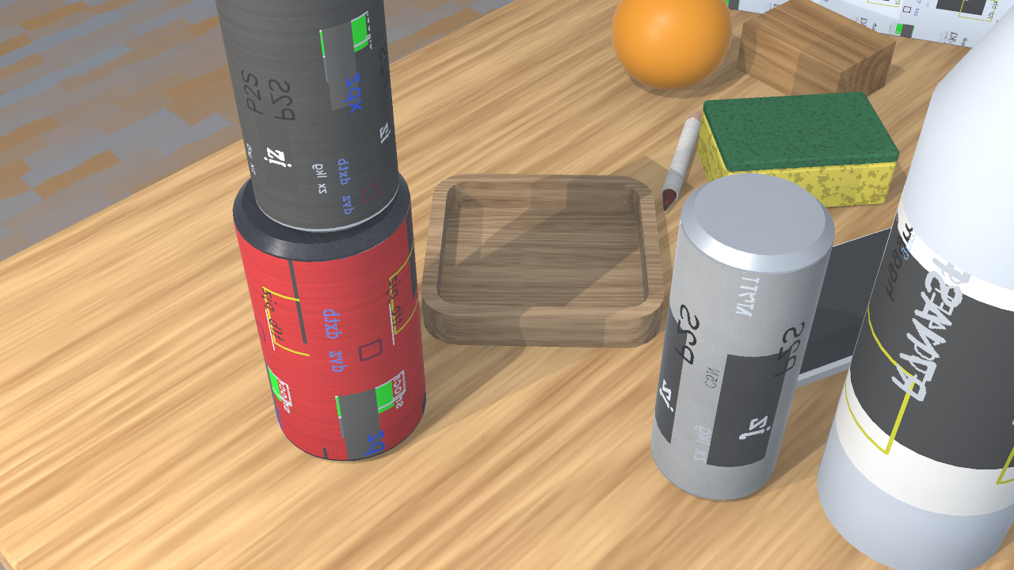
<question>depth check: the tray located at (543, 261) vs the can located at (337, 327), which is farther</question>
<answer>the tray</answer>
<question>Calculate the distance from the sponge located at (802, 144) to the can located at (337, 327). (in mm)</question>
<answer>289 millimetres</answer>
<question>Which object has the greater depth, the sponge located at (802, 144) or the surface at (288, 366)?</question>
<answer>the sponge located at (802, 144)</answer>
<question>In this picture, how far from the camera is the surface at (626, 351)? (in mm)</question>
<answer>520 millimetres</answer>
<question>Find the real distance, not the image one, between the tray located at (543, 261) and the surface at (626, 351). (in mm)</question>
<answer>71 millimetres</answer>
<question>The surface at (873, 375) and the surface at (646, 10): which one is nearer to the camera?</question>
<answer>the surface at (873, 375)</answer>
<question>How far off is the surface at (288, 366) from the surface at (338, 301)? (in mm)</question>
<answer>46 millimetres</answer>
